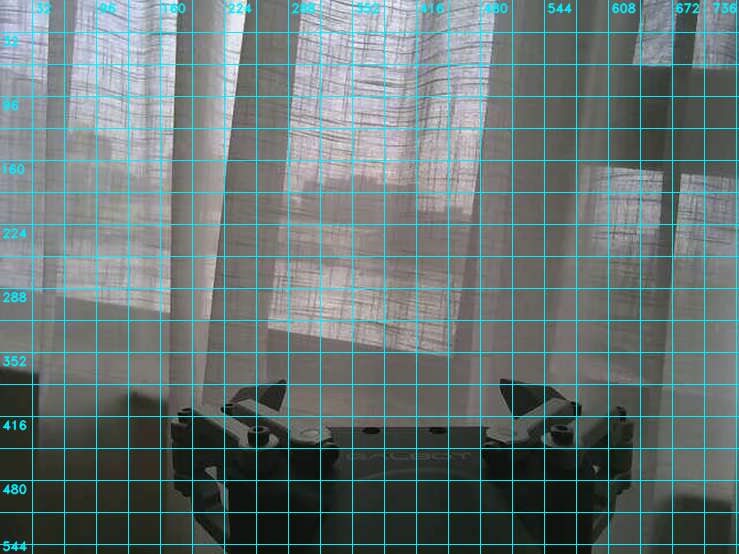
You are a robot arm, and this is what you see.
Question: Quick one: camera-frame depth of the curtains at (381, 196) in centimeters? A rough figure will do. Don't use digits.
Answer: fifty centimetres

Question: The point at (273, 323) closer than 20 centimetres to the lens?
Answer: no

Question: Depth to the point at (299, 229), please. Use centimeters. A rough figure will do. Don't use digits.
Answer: forty-nine centimetres

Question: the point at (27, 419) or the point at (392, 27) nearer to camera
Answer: the point at (392, 27)

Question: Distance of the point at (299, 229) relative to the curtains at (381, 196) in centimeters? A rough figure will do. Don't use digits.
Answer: ten centimetres

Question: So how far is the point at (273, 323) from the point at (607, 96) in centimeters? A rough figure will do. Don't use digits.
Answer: forty-two centimetres

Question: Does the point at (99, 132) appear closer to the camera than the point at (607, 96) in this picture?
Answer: no

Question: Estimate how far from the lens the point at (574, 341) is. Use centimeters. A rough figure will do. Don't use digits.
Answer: forty-nine centimetres

